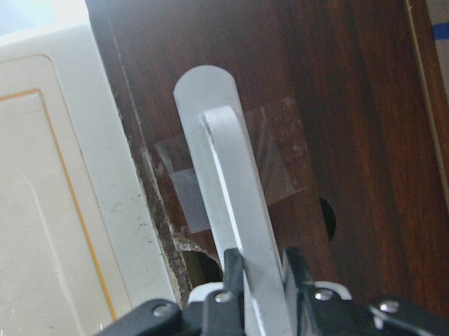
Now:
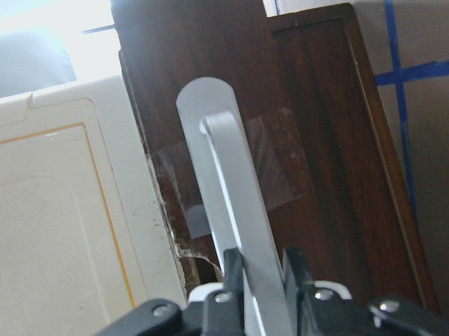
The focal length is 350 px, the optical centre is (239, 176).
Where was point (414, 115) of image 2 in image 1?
out of view
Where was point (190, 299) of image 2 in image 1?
moved
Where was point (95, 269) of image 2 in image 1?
[66, 280]
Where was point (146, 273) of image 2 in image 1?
[131, 284]
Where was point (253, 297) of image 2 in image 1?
moved
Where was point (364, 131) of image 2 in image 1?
[414, 102]
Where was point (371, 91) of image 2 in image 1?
[426, 47]
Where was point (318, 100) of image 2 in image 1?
[357, 59]
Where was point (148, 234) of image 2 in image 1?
[131, 236]
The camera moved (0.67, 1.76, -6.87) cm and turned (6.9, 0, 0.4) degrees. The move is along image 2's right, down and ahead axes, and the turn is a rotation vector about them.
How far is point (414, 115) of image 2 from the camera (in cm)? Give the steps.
Match in image 1: out of view, so can't triangulate
Estimated depth ≈ 26.8 cm
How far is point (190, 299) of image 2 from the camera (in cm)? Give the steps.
Match in image 1: it moved, so can't triangulate
Estimated depth ≈ 13.8 cm
